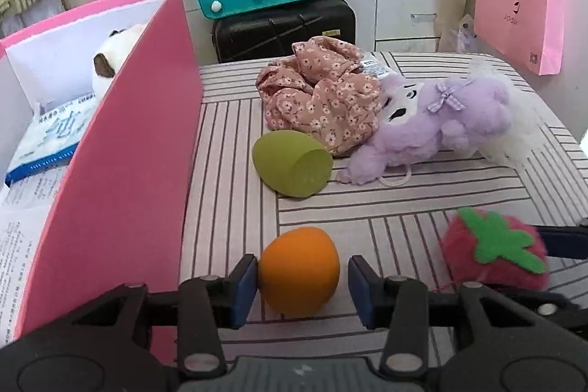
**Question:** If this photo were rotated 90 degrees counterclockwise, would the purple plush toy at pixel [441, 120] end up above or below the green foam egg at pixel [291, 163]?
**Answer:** above

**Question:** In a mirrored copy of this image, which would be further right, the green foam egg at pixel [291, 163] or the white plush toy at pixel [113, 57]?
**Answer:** the white plush toy

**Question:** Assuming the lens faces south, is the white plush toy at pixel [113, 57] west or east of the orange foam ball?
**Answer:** east

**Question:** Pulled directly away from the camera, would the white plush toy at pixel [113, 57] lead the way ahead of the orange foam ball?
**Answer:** yes

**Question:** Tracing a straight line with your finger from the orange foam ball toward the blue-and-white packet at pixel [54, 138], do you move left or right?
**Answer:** left

